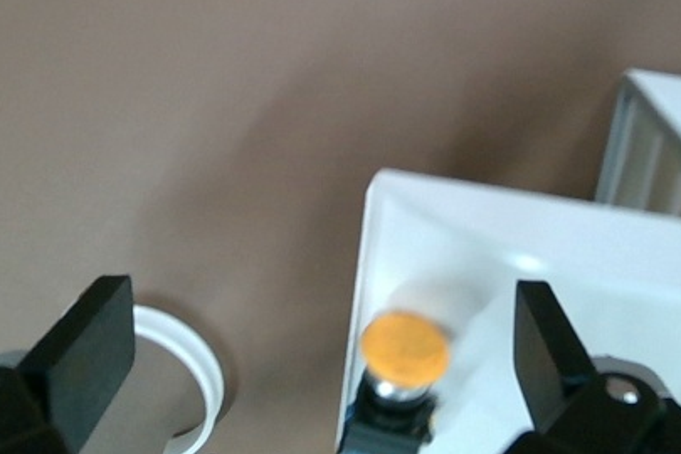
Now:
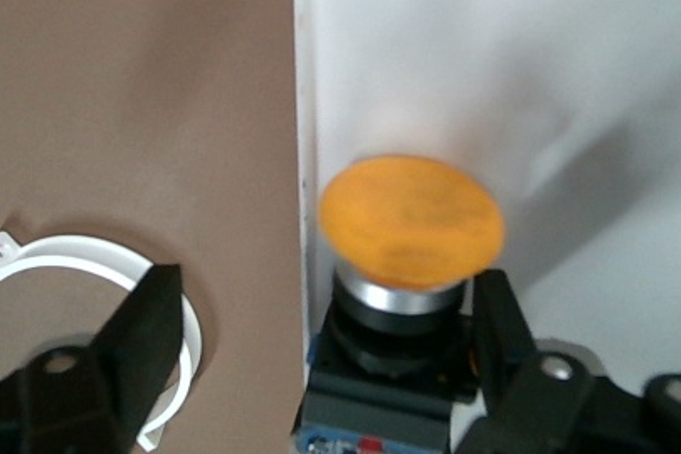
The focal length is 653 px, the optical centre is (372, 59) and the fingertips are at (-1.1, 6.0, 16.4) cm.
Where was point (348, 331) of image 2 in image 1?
[370, 404]
